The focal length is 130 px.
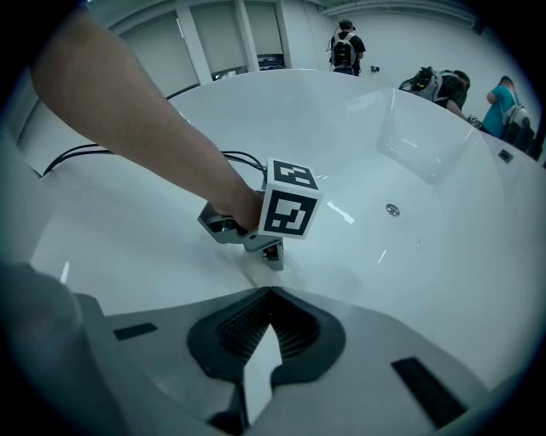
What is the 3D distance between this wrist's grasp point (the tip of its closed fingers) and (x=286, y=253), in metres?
0.289

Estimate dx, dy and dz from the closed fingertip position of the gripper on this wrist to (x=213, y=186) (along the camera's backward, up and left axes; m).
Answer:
(-0.023, 0.092, 0.057)

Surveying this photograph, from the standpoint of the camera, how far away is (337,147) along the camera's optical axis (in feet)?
1.752

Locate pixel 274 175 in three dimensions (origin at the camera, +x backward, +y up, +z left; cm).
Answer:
(-12.7, 4.9, -0.1)

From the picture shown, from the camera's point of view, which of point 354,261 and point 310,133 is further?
point 310,133

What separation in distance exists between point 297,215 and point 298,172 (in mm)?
53

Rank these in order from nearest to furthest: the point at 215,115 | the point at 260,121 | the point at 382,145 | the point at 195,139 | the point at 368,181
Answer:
the point at 195,139, the point at 215,115, the point at 260,121, the point at 368,181, the point at 382,145

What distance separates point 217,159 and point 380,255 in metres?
0.480

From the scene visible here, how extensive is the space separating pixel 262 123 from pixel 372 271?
0.559 m

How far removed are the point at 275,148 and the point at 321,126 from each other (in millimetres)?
228

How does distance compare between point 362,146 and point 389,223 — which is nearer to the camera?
point 389,223

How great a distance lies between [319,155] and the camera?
0.516 metres

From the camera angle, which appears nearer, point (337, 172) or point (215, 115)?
point (215, 115)

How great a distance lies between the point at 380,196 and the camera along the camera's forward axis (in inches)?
18.45

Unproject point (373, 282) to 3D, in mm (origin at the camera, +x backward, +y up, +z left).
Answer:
(-283, -163, -276)

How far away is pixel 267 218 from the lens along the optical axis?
138mm

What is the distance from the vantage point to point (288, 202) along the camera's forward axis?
0.423ft

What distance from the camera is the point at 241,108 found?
294 millimetres

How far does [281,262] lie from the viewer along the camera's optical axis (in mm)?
226

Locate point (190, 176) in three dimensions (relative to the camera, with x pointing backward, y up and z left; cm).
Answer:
(-11.7, 4.9, 8.6)

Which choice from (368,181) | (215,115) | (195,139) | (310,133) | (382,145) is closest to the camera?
(195,139)

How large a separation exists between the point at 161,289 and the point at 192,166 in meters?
0.365

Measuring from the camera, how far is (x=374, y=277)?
0.292 metres

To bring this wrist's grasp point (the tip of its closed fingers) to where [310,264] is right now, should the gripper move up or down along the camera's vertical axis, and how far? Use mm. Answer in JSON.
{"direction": "down", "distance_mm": 69}

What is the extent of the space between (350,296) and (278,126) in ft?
1.820

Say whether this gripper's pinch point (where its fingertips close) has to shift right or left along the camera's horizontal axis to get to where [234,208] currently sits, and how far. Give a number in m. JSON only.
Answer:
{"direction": "left", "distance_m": 0.041}

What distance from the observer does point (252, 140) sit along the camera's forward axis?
0.367 meters
